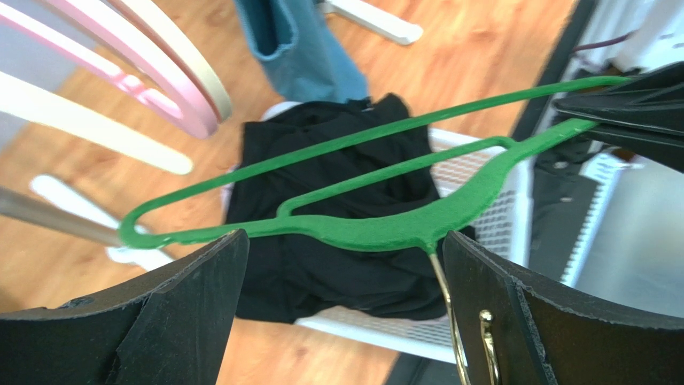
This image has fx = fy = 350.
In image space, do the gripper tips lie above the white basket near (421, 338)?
yes
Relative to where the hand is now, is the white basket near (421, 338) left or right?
right
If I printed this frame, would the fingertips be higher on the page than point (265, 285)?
yes
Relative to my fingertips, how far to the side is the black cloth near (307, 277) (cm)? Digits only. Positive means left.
4.3
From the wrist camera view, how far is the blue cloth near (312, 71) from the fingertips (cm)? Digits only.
37.9
